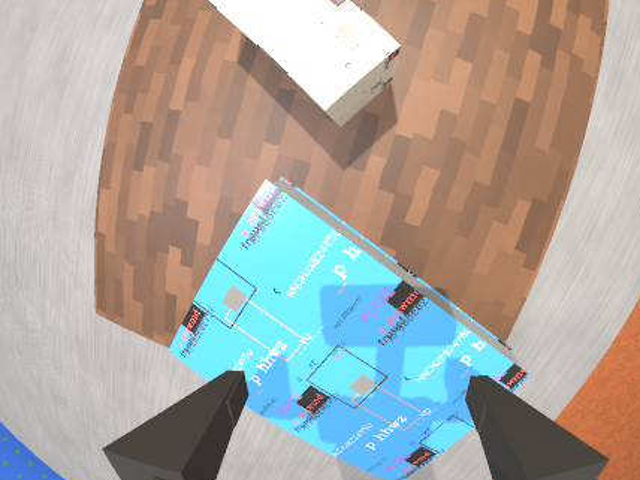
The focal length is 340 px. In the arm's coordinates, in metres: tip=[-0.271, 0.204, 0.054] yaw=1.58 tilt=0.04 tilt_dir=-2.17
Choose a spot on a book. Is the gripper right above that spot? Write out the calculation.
Book: at (338, 338)
Where the gripper would land: (361, 321)
Gap right in the image ≈ -0.014 m
Gap up in the image ≈ -0.012 m
Image right, in the arm's axes = (cos(yaw), sin(yaw)) = (cos(1.58), sin(1.58)) = (-0.009, 1.000)
Image up, in the arm's axes = (-sin(yaw), cos(yaw)) = (-1.000, -0.009)
Move = gap right * image right + gap up * image up = -0.014 * (-0.009, 1.000) + (-0.012) * (-1.000, -0.009) = (0.012, -0.014) m
Goal = tip + move = (-0.271, 0.204) + (0.012, -0.014) = (-0.259, 0.190) m
Distance to move = sqrt(0.012^2 + (-0.014)^2) = 0.018 m
Lined up (within 0.02 m)? 0.018 < 0.02, so yes
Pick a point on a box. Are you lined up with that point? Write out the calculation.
Box: at (314, 42)
Where the gripper would land: (361, 321)
Gap right in the image ≈ -0.022 m
Gap up in the image ≈ 0.140 m
Image right, in the arm's axes = (cos(yaw), sin(yaw)) = (cos(1.58), sin(1.58)) = (-0.009, 1.000)
Image up, in the arm's axes = (-sin(yaw), cos(yaw)) = (-1.000, -0.009)
Move = gap right * image right + gap up * image up = -0.022 * (-0.009, 1.000) + 0.140 * (-1.000, -0.009) = (-0.140, -0.023) m
Goal = tip + move = (-0.271, 0.204) + (-0.140, -0.023) = (-0.411, 0.181) m
Distance to move = sqrt((-0.140)^2 + (-0.023)^2) = 0.142 m
Lined up (within 0.02 m)? 0.142 >= 0.02, so no
